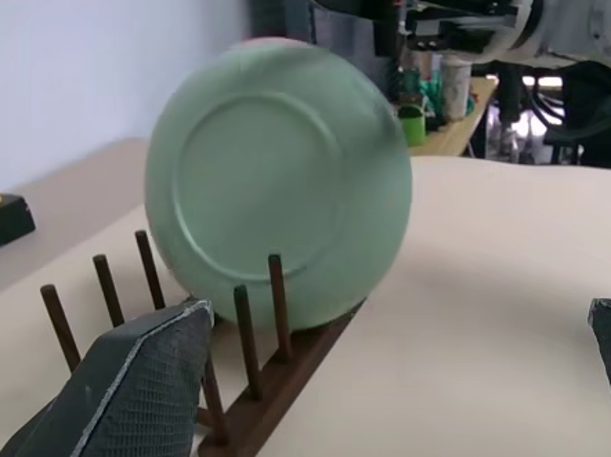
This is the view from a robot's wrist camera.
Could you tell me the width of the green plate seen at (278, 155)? Roughly 16.5 cm.
